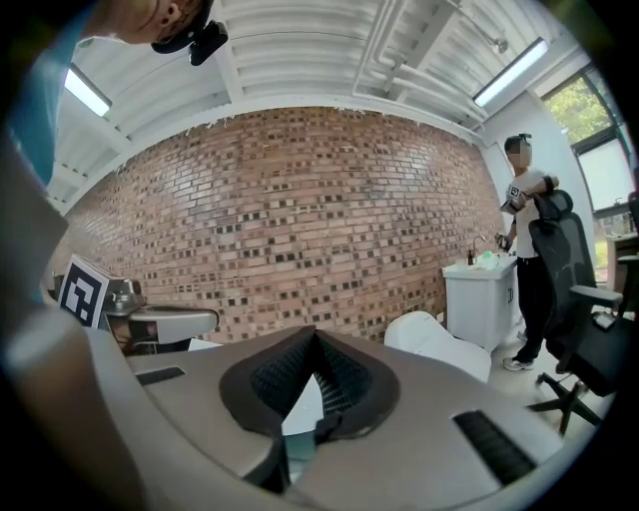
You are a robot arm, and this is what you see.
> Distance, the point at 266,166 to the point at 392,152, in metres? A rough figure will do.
1.13m
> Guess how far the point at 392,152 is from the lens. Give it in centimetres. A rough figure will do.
117cm
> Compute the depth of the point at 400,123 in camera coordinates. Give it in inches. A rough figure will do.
49in
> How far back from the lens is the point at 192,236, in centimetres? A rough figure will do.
92cm
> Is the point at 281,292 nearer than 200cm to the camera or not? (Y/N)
Y
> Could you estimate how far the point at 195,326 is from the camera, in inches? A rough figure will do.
5in
